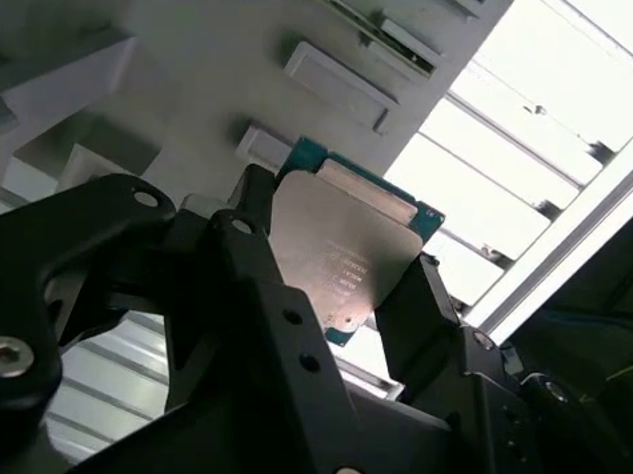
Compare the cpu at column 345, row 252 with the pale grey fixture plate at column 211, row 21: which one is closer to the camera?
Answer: cpu
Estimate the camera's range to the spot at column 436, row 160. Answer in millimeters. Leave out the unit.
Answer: 290
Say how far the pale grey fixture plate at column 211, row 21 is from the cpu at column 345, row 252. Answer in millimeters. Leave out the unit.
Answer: 163
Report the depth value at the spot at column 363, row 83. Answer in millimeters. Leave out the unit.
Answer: 255
